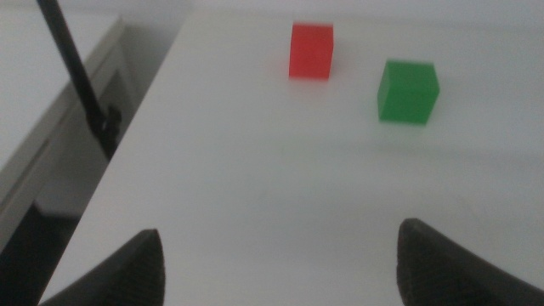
The left/right gap between the gripper fingers and the green cube at pixel column 409, row 90 measures 13.6 cm right.
Counting only the direction the gripper points, the green cube at pixel column 409, row 90 is ahead of the jaw tips by 28.7 cm.
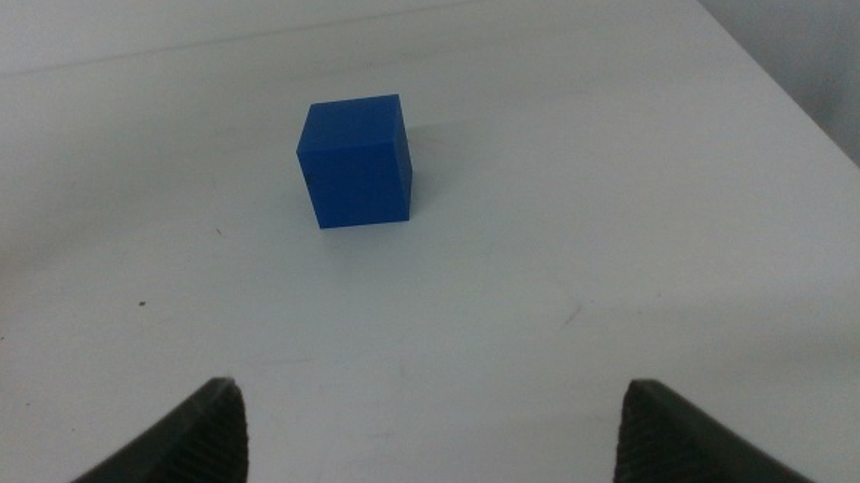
The left/right gap between the gripper fingers and the blue cube at pixel column 354, row 152 measures 2.8 cm left.
Counting only the direction the gripper points, the blue cube at pixel column 354, row 152 is ahead of the jaw tips by 22.9 cm.
